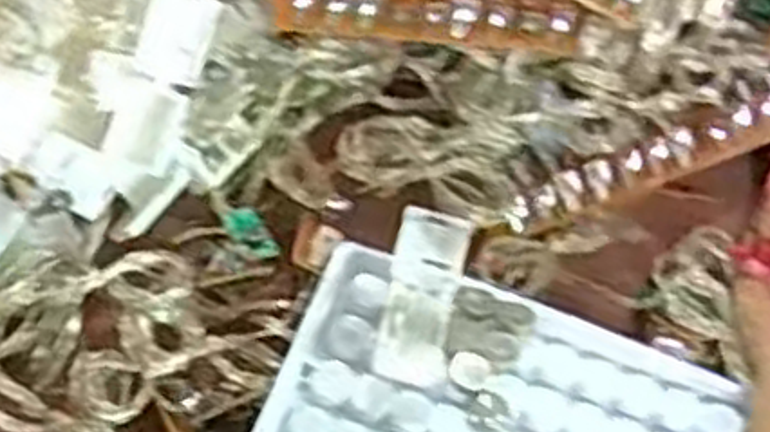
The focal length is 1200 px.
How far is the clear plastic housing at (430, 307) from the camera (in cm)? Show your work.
Edges: (438, 212), (403, 383)
Actual span ≈ 5.0 cm
Span in pixels = sqrt((438 - 403)^2 + (383 - 212)^2) = 175 px
Distance = focal length * actual span / span in pixels = 1200 * 5.0 / 175 = 34.3 cm
